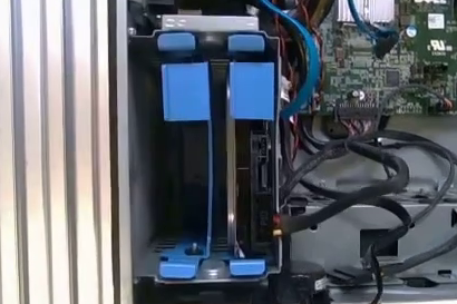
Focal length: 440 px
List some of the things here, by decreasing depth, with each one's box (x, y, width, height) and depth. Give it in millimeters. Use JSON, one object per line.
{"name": "black cable", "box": [372, 84, 77, 49], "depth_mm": 348}
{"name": "black cable", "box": [296, 117, 29, 38], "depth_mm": 345}
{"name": "black cable", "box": [371, 143, 84, 111], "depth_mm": 269}
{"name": "black cable", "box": [281, 124, 131, 103], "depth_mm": 268}

